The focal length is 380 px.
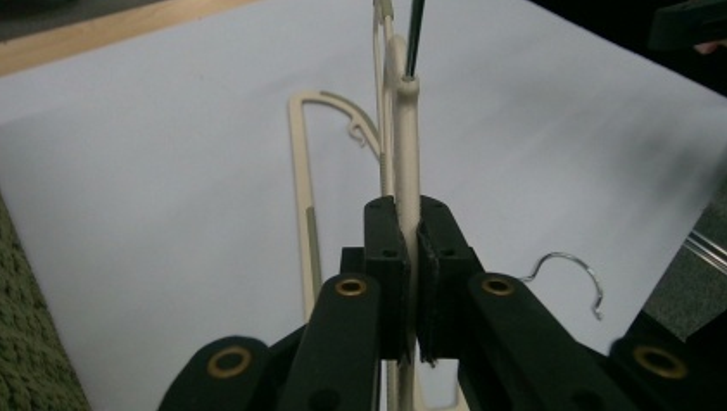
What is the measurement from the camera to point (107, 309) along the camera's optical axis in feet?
0.749

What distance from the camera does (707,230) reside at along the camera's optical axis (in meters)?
1.143

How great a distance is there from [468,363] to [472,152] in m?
0.284

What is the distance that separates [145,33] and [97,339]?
0.353 metres

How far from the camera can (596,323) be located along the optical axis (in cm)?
25.2

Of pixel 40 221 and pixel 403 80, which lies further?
pixel 40 221

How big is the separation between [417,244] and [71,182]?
0.299 m

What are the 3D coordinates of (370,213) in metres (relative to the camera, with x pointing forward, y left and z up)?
(0.105, -0.002, -0.002)

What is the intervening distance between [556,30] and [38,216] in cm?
57.5

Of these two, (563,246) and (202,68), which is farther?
(202,68)

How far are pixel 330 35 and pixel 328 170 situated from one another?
0.202 meters

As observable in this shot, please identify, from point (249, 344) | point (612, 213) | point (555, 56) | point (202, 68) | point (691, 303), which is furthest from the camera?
point (691, 303)

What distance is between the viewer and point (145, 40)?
1.274 ft

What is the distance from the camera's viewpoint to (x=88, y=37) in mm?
412

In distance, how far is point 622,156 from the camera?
0.351 m

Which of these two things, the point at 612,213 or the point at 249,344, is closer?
the point at 249,344

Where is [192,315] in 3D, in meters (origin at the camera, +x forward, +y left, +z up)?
(0.232, 0.106, -0.068)

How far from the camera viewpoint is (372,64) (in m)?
0.400

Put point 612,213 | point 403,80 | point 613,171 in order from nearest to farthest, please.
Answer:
point 403,80 < point 612,213 < point 613,171

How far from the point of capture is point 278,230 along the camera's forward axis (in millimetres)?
272

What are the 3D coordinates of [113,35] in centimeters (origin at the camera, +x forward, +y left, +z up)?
(41.6, 28.0, 19.0)

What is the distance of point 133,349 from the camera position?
0.217 meters

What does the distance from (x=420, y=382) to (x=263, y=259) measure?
0.128 metres
